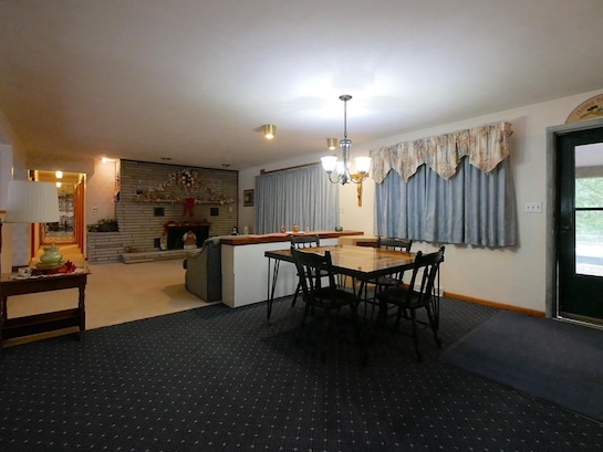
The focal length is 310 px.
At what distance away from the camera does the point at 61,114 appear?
11.8 ft

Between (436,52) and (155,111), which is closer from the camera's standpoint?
(436,52)

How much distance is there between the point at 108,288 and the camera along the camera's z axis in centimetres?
449

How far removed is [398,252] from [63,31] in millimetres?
3075

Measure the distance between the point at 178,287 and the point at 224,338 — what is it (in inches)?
81.6

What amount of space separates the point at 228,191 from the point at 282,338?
20.4 feet

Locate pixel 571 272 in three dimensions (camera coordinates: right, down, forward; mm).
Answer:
(2806, 478, 3079)

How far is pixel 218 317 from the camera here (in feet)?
10.7

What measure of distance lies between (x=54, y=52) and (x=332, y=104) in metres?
2.27

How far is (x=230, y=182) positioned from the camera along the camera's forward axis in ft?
27.4

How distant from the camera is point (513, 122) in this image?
326 cm

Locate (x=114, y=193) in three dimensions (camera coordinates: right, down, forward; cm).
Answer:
(-428, -75, 718)

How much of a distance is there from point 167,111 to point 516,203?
158 inches

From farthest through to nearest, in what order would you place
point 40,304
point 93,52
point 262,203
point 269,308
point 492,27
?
1. point 262,203
2. point 40,304
3. point 269,308
4. point 93,52
5. point 492,27

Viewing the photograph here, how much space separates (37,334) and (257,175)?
5.46 metres

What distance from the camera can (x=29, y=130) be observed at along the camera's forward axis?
428 centimetres

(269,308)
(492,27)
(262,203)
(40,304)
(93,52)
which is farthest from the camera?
(262,203)

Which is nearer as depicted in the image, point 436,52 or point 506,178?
point 436,52

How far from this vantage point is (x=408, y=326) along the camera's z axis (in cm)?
294

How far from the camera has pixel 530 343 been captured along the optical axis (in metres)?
2.57

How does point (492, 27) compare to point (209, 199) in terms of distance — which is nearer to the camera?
point (492, 27)

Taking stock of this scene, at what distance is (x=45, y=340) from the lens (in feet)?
8.84

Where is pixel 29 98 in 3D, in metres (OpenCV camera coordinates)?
(-2.67, -1.26, 3.08)
